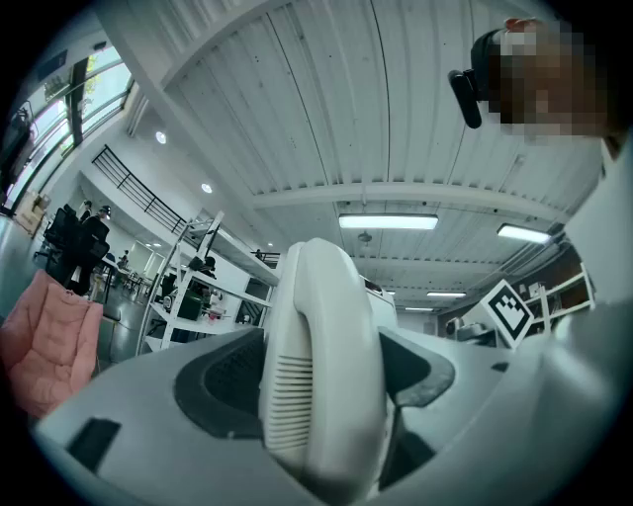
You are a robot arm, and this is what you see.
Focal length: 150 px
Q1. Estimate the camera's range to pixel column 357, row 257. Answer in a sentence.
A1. Pixel column 357, row 257 lies at roughly 3.31 m from the camera.

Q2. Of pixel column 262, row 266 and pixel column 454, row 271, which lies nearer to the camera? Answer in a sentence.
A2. The nearer to the camera, of pixel column 262, row 266 and pixel column 454, row 271, is pixel column 262, row 266.

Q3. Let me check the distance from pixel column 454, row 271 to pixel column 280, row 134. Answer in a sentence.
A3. Measured point to point, pixel column 454, row 271 and pixel column 280, row 134 are 4.07 m apart.

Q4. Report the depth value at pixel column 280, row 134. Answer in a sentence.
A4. The depth of pixel column 280, row 134 is 1.30 m.

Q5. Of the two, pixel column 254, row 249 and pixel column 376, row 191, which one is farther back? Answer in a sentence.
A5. Given pixel column 254, row 249 and pixel column 376, row 191, the farther one from the lens is pixel column 254, row 249.

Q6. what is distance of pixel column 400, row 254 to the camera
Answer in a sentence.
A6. From the look of it, pixel column 400, row 254 is 2.83 m from the camera.

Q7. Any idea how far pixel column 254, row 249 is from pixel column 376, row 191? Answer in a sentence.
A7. The real-world distance between pixel column 254, row 249 and pixel column 376, row 191 is approximately 6.75 m.

